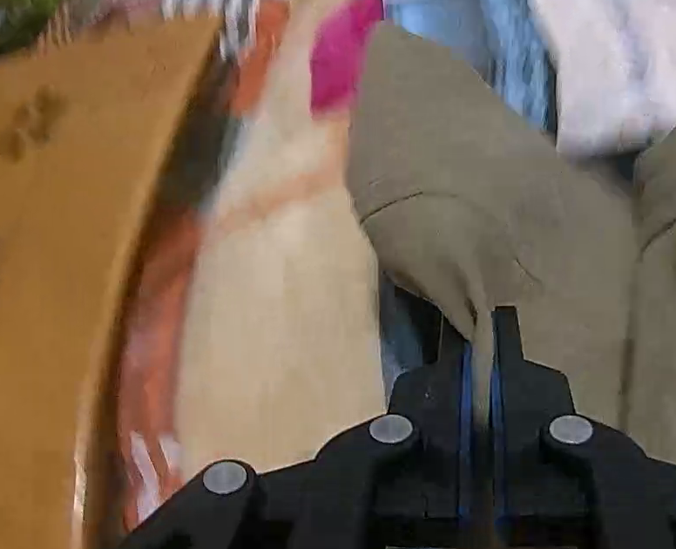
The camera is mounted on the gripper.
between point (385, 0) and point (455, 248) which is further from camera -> point (385, 0)
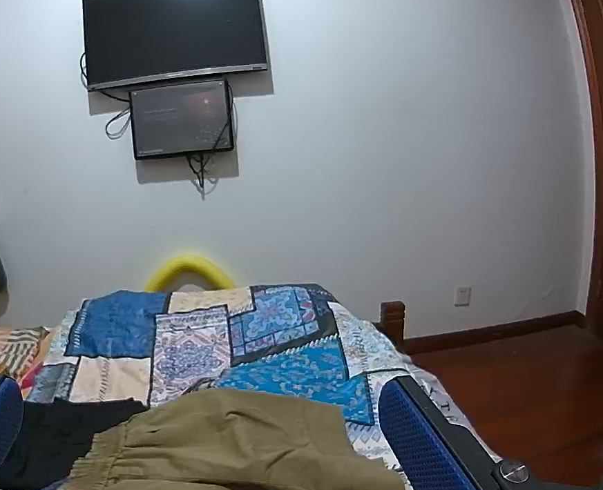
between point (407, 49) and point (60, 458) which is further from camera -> point (407, 49)
